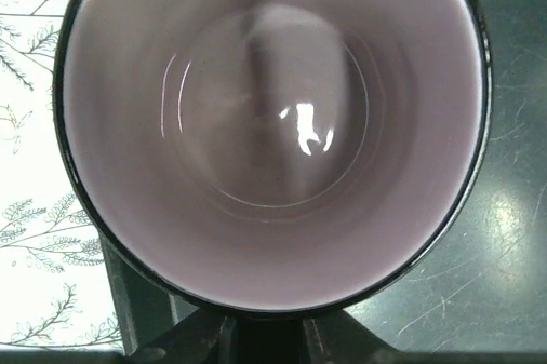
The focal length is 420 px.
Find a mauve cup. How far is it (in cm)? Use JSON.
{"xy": [272, 120], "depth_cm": 14.2}
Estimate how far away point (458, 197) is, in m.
0.088
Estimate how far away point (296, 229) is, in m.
0.127
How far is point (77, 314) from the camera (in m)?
0.188
